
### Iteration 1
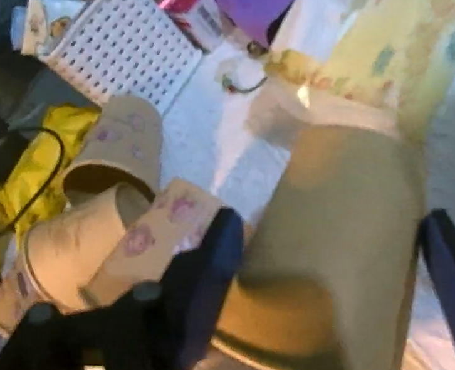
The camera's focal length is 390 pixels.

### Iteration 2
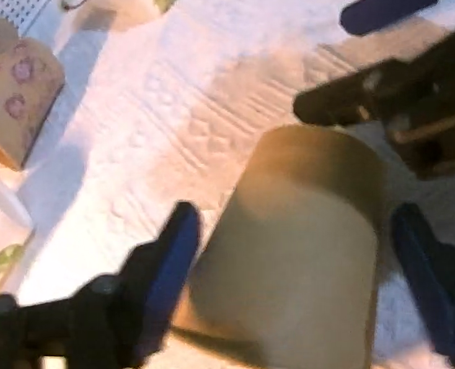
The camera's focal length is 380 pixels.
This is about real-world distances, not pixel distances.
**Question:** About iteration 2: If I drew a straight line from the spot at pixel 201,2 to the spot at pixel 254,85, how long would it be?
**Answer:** 10.0 cm

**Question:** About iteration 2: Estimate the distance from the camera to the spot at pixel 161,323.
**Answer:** 8.6 cm

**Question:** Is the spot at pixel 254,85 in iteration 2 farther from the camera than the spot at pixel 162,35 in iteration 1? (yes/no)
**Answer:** no

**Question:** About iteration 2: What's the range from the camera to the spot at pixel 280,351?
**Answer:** 8.9 cm

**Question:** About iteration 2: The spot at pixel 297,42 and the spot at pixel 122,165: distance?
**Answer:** 12.7 cm

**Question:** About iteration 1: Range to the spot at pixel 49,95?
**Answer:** 37.9 cm

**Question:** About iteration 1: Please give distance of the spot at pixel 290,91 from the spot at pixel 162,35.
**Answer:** 16.2 cm

